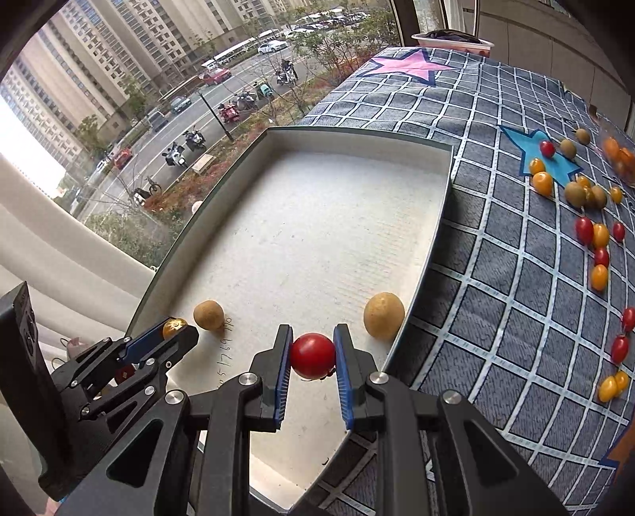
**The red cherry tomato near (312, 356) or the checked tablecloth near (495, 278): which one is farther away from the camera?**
The checked tablecloth.

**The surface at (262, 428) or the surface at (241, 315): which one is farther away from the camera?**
The surface at (241, 315).

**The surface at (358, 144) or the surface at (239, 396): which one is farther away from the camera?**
The surface at (358, 144).

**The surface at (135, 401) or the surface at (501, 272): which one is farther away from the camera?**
The surface at (501, 272).

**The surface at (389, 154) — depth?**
20.8 cm.

